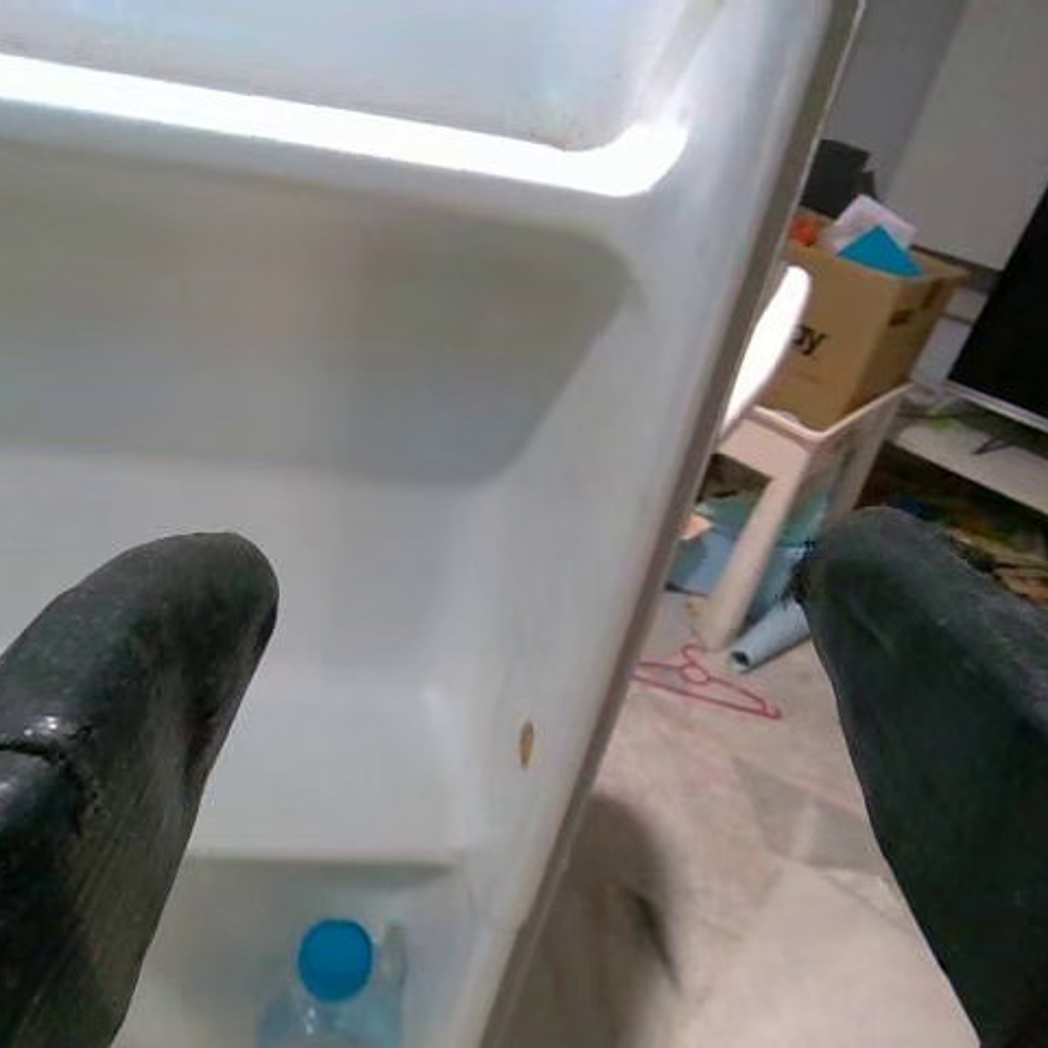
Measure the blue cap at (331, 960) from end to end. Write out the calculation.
Real size: about 3.0 cm
Endpoints: (298, 960), (372, 960)
Apparent size = 372 - 298 = 74 px
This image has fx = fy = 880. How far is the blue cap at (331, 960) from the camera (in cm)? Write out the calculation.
Distance = focal length * real size / apparent size = 880 * 3.0 / 74 = 35.7 cm
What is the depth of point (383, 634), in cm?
29.4
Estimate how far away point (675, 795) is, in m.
1.124
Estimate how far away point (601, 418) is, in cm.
22.0
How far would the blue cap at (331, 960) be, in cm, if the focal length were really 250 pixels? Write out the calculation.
Distance = focal length * real size / apparent size = 250 * 3.0 / 74 = 10.1 cm
